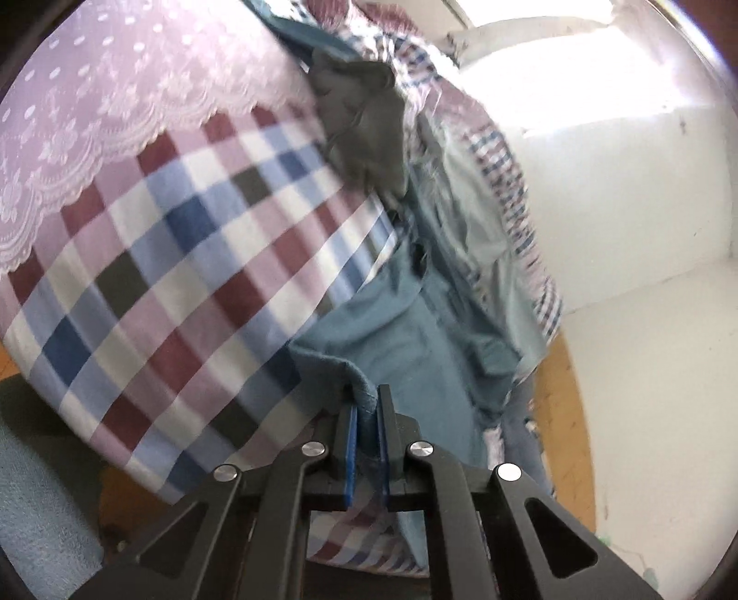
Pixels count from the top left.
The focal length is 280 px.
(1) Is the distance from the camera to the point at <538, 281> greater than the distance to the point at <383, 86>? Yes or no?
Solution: yes
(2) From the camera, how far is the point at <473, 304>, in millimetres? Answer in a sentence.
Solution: From where the picture was taken, the point at <473, 304> is about 607 mm away.
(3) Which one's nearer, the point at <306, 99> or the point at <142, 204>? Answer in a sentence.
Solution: From the camera's viewpoint, the closer of the point at <306, 99> and the point at <142, 204> is the point at <142, 204>.
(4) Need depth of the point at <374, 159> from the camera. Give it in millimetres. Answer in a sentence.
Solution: The distance from the camera to the point at <374, 159> comes out to 235 mm.
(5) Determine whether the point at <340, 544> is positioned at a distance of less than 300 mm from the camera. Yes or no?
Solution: yes
